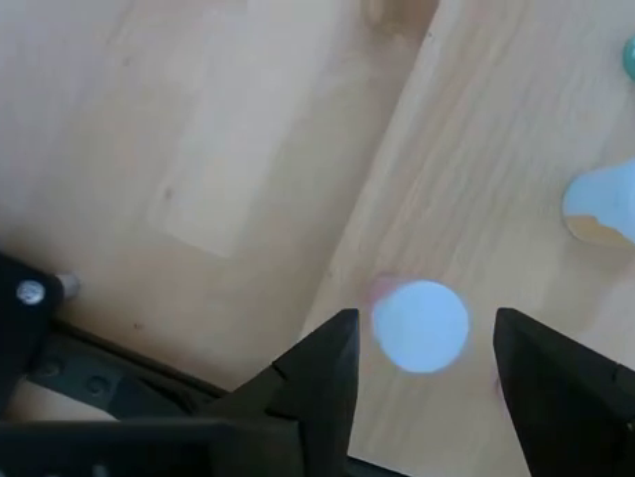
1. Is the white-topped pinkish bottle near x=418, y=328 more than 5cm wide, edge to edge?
no
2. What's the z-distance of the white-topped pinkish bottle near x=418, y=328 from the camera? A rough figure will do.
Estimated at 13cm.
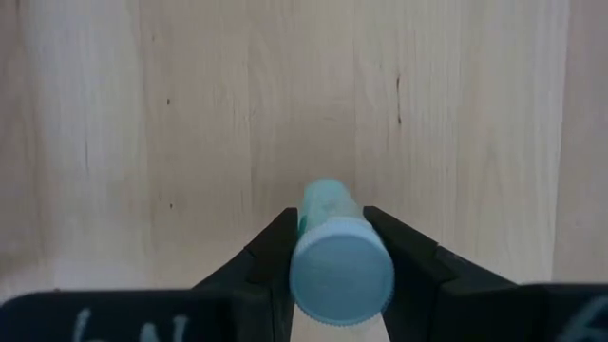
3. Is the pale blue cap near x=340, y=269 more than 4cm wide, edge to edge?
no
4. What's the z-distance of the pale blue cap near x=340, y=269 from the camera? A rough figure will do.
Estimated at 7cm.
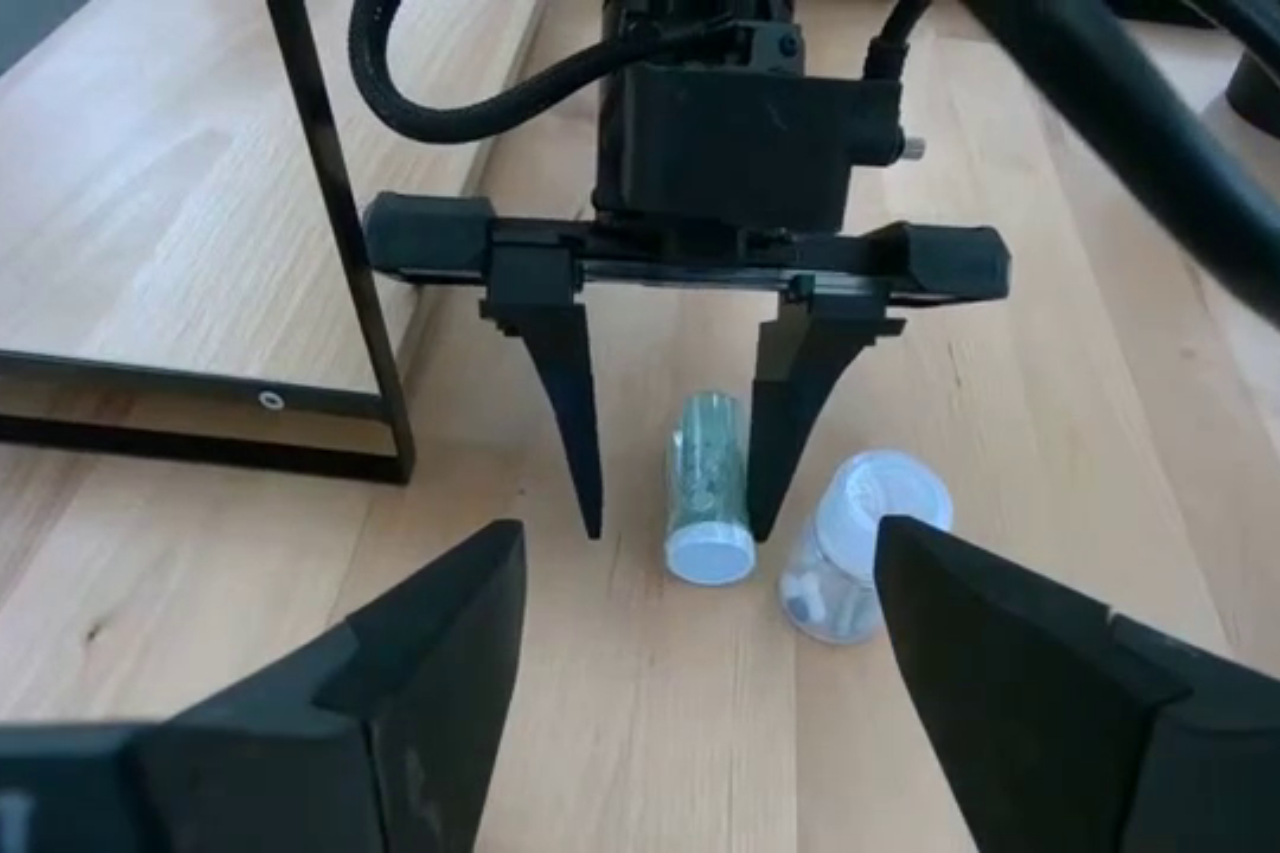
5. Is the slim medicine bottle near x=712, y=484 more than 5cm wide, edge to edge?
no
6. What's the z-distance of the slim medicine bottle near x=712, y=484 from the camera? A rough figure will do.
Estimated at 24cm.
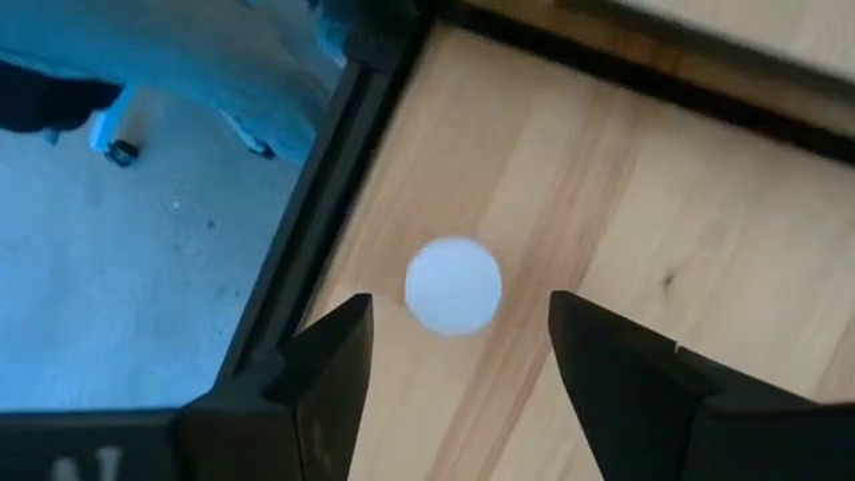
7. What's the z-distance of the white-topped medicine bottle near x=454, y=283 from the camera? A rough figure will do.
Estimated at 12cm.
